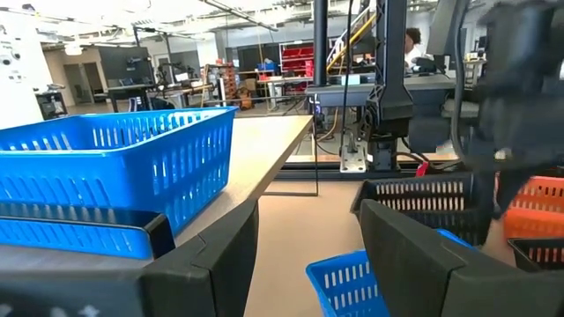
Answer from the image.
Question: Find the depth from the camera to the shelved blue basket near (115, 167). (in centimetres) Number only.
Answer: 10.9

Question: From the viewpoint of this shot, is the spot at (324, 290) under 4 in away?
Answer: No.

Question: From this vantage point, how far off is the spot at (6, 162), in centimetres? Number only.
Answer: 12.1

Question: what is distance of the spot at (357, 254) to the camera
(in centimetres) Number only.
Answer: 26.4

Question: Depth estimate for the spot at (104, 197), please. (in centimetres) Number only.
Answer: 11.6

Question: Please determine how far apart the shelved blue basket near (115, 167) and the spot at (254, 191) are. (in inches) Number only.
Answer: 4.3

